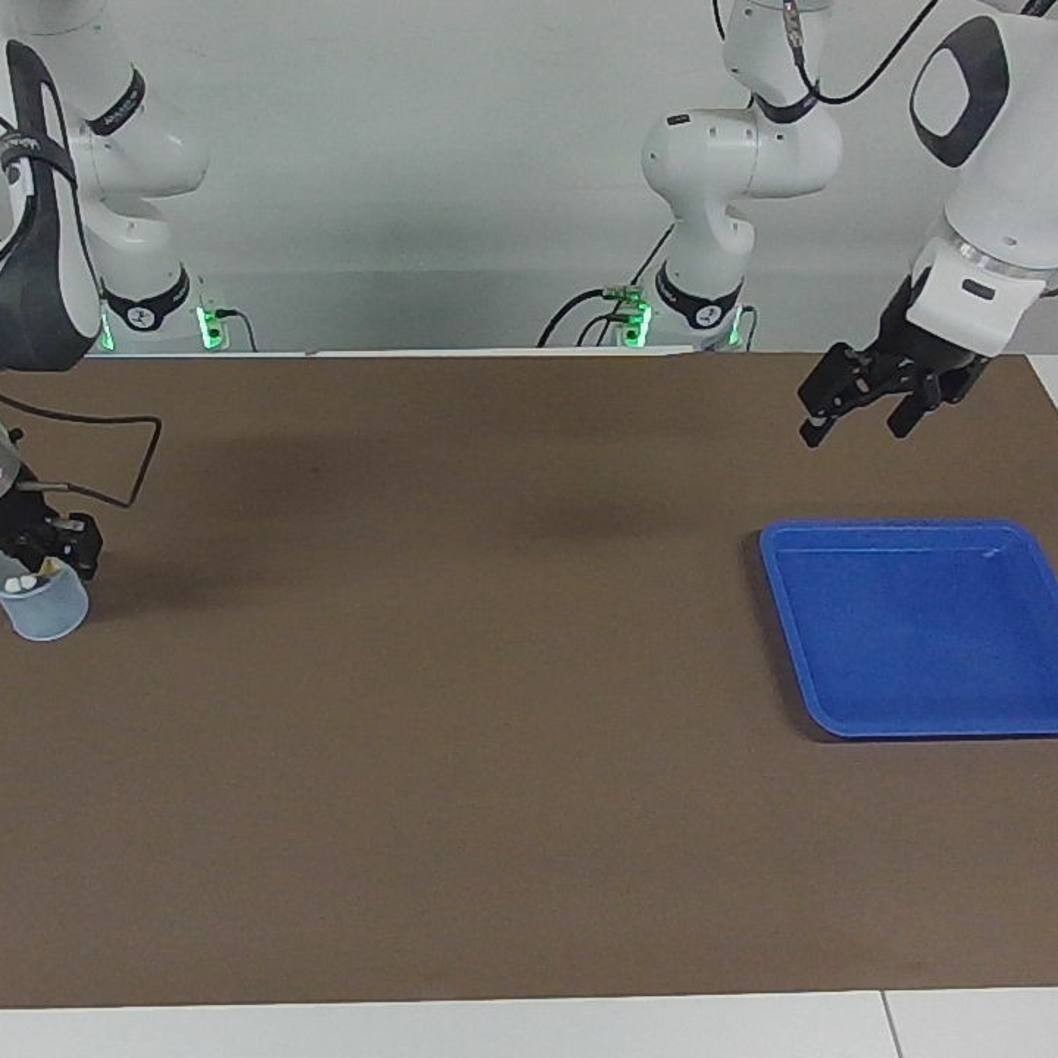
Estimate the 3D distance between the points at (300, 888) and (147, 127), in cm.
85.7
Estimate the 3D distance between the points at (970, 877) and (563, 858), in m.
0.381
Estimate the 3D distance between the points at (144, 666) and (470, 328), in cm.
128.9
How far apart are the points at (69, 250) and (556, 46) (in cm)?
115.0
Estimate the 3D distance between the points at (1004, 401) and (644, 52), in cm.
83.3
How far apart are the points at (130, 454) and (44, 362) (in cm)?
46.1
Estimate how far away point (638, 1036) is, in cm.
77.3
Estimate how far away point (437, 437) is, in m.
1.165
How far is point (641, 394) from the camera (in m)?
1.209
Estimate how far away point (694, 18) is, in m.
1.518
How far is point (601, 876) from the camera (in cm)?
85.2
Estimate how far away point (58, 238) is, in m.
0.679
